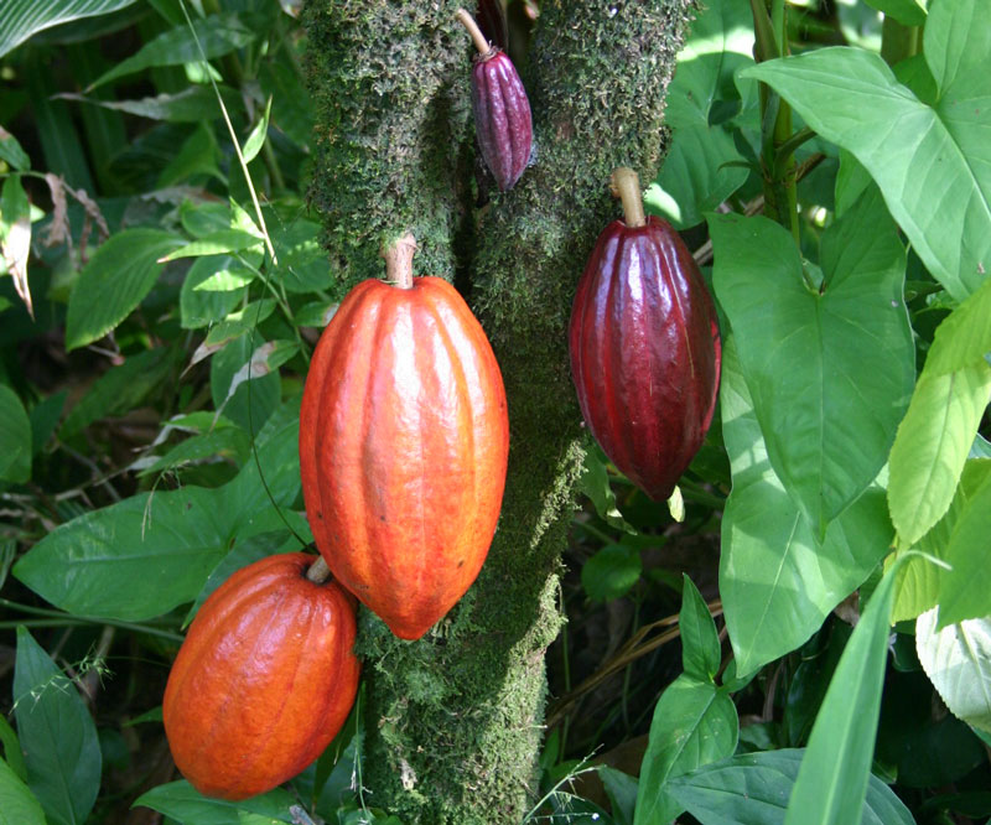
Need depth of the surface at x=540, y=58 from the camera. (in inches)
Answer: ~33 in
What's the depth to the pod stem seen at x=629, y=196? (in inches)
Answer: ~32 in
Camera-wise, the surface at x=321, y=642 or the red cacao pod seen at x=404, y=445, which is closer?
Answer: the red cacao pod seen at x=404, y=445
